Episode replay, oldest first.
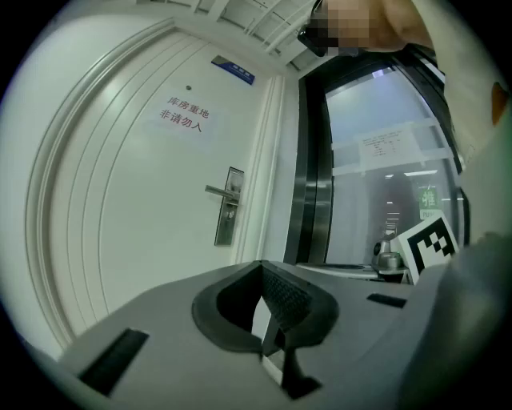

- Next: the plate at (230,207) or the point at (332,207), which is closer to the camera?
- the plate at (230,207)
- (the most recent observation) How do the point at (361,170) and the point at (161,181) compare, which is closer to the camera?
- the point at (161,181)
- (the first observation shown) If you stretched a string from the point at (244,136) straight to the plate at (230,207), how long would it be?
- approximately 14 in
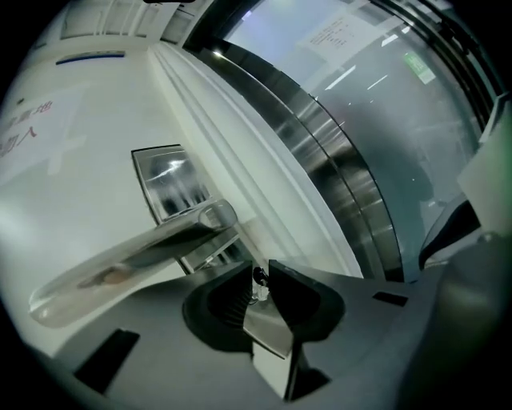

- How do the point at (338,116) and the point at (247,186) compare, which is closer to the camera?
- the point at (247,186)
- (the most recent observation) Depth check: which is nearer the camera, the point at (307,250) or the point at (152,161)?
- the point at (152,161)
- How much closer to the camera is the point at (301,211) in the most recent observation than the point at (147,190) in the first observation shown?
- 6 in
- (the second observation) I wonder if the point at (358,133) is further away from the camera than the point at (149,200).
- yes
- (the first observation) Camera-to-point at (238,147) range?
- approximately 21 in
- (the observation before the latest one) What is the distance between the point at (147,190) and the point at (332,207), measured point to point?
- approximately 33 in
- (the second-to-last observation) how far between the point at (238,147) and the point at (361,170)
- approximately 27 in
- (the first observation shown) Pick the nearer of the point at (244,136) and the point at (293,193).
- the point at (244,136)
